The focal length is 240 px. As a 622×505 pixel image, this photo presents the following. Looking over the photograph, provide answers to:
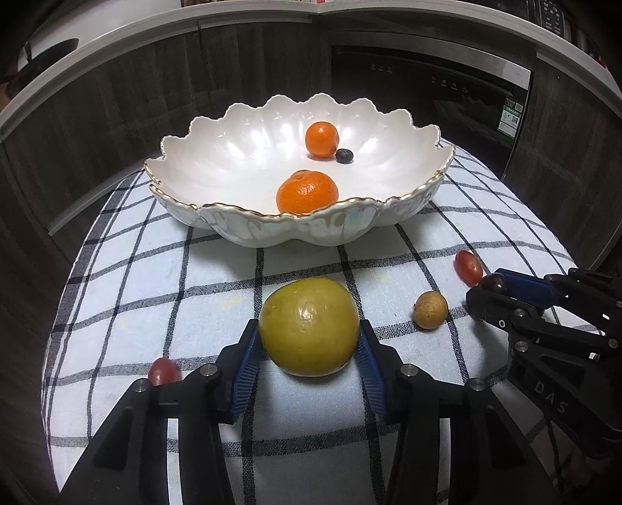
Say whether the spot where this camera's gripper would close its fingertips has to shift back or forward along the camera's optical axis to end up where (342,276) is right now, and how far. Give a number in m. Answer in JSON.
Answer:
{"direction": "forward", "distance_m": 0.034}

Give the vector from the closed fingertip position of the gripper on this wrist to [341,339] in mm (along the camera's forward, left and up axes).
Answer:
(-37, -14, 4)

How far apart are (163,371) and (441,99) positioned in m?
0.679

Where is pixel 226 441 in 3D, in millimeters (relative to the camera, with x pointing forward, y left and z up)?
(93, 43, -92)

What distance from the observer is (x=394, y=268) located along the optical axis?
0.167m

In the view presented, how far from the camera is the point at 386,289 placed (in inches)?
6.10

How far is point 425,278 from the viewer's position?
0.160m

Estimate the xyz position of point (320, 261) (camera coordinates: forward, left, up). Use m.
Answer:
(0.174, -0.008, 0.002)

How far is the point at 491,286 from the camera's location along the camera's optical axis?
0.124 metres

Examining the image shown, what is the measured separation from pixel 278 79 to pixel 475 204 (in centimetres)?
67.0

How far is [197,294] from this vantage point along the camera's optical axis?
156 millimetres

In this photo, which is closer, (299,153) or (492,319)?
(492,319)

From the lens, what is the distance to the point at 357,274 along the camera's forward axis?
16.4cm

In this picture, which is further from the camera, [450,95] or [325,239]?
[450,95]

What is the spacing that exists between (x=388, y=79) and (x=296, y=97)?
309 mm

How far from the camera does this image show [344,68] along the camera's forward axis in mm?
554

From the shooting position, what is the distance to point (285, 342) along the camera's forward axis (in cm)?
9.2

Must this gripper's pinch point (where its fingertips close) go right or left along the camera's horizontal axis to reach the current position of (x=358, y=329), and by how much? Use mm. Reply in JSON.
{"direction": "right", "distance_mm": 23}

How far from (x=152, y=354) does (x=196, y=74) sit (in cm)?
65.2

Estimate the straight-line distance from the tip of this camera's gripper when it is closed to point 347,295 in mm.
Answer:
37

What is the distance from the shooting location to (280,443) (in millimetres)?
94

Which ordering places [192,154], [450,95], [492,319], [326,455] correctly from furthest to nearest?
1. [450,95]
2. [192,154]
3. [492,319]
4. [326,455]

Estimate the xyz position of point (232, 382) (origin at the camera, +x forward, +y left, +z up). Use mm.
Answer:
(70, 25, -39)

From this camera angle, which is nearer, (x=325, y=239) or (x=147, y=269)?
(x=325, y=239)

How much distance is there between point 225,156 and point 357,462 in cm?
31.5

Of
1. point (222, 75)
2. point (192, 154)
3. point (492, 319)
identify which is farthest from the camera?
point (222, 75)

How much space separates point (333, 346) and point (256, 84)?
735 mm
